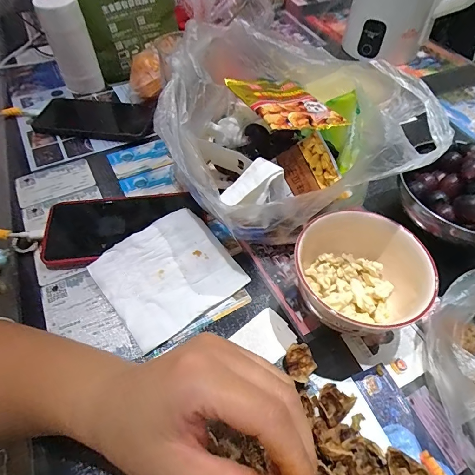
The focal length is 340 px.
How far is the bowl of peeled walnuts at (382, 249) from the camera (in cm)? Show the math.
Opposite edges: (297, 272), (438, 273)
Physical size across the line of sight: about 12.9 cm
Size in pixels = sqrt((438 - 297)^2 + (273 - 272)^2) = 141 px
Distance = focal length * physical size / size in pixels = 340 * 12.9 / 141 = 31.1 cm
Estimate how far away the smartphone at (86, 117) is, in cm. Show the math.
Opposite edges: (32, 119), (153, 122)
Physical size across the line of sight: about 17.9 cm
Size in pixels = sqrt((153 - 32)^2 + (122 - 119)^2) = 121 px
Distance = focal length * physical size / size in pixels = 340 * 17.9 / 121 = 50.3 cm
